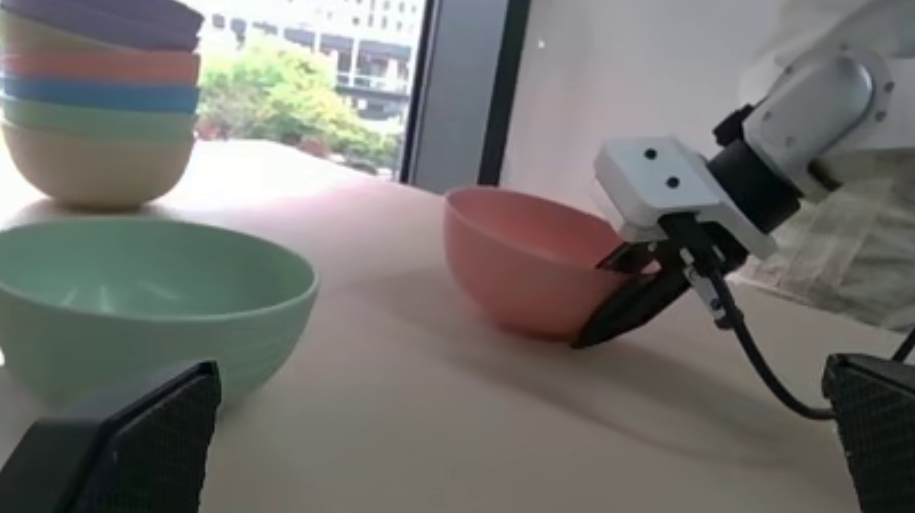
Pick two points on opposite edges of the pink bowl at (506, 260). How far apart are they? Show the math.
Real span ≈ 9.5 cm
Opposite edges: (446, 245), (616, 288)
Span in the image = √((616 - 446)² + (288 - 245)²) = 175 px
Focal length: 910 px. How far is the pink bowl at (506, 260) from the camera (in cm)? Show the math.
Depth = focal length · real span / span in the image = 910 · 9.5 / 175 = 49.4 cm
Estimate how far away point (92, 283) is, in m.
0.399
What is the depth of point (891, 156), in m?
0.394
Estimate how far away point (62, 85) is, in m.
0.573
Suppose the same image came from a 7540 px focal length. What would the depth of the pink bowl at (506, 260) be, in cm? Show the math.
Depth = focal length · real span / span in the image = 7540 · 9.5 / 175 = 409.3 cm
